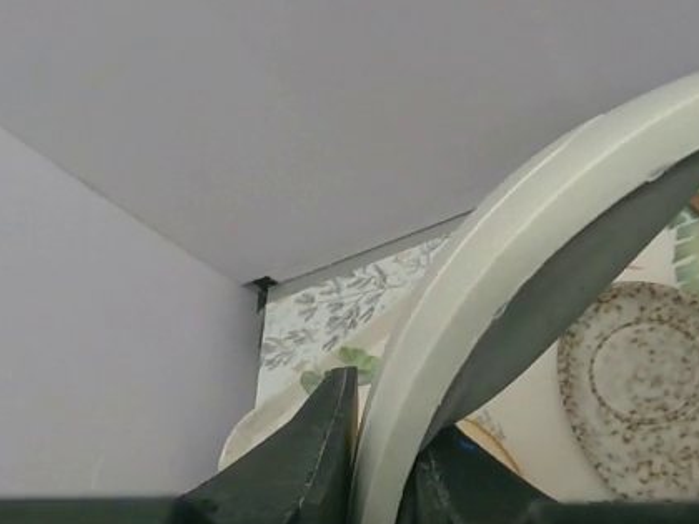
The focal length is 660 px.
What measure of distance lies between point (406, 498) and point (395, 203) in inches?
19.17

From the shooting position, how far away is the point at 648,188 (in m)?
0.10

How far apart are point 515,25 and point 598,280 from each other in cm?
36.5

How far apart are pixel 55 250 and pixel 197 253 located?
15.0cm

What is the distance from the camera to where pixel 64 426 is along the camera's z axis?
18.47 inches

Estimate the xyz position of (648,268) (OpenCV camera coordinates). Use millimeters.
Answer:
(195, 4, 416)

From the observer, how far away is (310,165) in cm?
54.5

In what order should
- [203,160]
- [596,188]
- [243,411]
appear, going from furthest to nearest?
1. [243,411]
2. [203,160]
3. [596,188]

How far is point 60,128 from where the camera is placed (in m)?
0.52

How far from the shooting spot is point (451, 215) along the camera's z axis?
22.63 inches

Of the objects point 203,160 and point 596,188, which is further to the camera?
point 203,160

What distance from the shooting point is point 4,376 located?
1.469 ft

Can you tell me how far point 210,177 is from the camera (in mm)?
562

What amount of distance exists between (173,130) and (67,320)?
0.547ft

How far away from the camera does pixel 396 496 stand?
0.09m

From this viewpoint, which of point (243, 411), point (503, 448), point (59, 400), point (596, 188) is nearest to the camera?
point (596, 188)

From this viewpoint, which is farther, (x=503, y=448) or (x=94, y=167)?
(x=94, y=167)

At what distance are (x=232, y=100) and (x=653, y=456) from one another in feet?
1.22

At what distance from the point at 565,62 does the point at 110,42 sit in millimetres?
311

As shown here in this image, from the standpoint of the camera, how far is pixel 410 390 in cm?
9.4

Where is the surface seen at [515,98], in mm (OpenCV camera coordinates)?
(121, -118, 478)

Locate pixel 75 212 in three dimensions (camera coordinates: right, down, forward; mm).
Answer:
(-223, -40, 549)

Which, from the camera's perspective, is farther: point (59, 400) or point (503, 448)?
point (59, 400)
